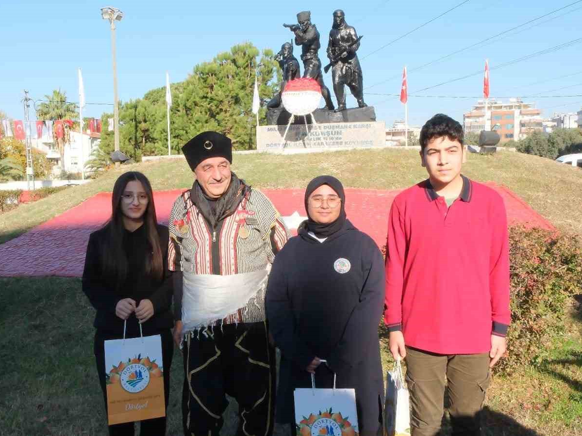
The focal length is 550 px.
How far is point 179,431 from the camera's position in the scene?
135 inches

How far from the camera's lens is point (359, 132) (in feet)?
46.0

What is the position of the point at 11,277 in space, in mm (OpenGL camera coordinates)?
(-3653, -780, -6970)

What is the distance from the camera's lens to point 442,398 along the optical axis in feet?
8.06

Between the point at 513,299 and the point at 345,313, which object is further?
the point at 513,299

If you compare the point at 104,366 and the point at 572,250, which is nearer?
the point at 104,366

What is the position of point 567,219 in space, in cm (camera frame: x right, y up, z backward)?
(420, -3, -860)

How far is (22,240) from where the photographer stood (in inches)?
346

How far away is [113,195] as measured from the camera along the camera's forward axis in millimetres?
2582

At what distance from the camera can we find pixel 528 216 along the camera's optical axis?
8.40 meters

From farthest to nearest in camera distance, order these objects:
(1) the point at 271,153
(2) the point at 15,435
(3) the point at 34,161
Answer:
(3) the point at 34,161
(1) the point at 271,153
(2) the point at 15,435

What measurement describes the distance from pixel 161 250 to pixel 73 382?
2.20m

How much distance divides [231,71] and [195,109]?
3121mm

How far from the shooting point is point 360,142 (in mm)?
14064

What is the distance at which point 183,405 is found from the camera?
2.50m

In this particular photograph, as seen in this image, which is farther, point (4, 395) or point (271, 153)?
point (271, 153)

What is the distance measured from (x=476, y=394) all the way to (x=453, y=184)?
0.90m

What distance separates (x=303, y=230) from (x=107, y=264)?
3.12ft

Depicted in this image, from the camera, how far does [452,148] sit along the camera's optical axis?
2.35 metres

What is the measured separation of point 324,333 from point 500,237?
838 mm

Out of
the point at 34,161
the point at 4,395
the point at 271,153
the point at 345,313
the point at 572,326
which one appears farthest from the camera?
the point at 34,161

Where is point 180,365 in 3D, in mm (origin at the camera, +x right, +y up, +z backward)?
(-929, -1247, -4569)

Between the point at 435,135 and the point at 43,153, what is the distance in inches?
2054
